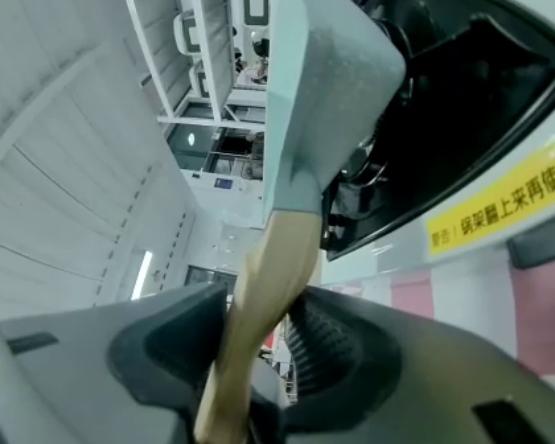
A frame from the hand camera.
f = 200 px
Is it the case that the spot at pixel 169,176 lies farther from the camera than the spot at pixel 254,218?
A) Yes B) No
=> B)
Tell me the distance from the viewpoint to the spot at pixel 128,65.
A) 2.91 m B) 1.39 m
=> B)
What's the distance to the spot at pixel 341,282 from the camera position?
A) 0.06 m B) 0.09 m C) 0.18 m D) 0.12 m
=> C)
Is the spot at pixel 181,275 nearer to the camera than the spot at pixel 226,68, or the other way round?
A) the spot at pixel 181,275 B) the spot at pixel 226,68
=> B)
